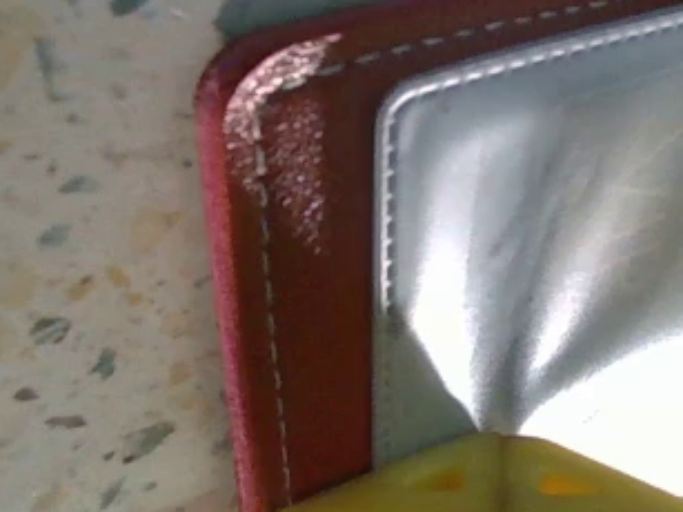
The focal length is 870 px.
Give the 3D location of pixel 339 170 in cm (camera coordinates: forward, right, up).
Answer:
(6.4, 0.0, 0.6)

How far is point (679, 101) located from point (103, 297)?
0.181 feet

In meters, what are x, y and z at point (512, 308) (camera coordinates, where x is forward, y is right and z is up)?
(0.083, 0.016, -0.005)

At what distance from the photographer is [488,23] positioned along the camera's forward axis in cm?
6.4

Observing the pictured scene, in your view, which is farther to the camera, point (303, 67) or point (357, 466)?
point (357, 466)

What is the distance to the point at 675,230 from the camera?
93 millimetres

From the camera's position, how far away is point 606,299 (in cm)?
9.1

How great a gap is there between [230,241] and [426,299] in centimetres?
2.0

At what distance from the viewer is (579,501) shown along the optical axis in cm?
7.4

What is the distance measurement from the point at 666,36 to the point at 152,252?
48 millimetres

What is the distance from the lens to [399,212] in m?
0.069

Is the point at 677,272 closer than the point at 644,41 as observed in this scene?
No

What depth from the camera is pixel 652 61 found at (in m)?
0.076

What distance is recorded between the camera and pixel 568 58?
7.0 centimetres

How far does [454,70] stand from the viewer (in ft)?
0.210

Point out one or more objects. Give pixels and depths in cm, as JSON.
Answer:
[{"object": "pale pocket", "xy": [555, 234], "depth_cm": 8.1}]

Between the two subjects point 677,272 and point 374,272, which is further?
point 677,272
